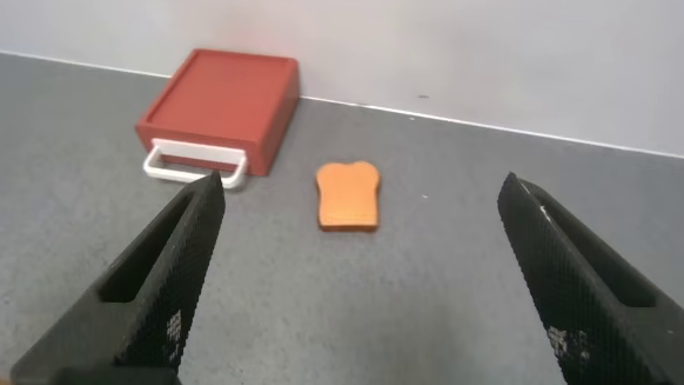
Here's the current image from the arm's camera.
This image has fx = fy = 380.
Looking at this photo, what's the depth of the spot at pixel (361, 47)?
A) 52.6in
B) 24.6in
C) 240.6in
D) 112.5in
B)
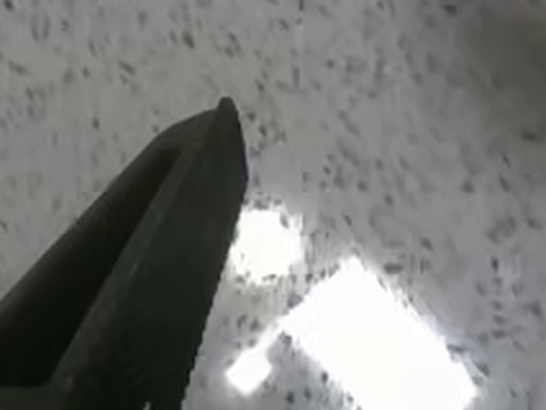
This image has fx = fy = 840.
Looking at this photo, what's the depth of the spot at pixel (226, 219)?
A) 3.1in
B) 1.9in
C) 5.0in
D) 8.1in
C)
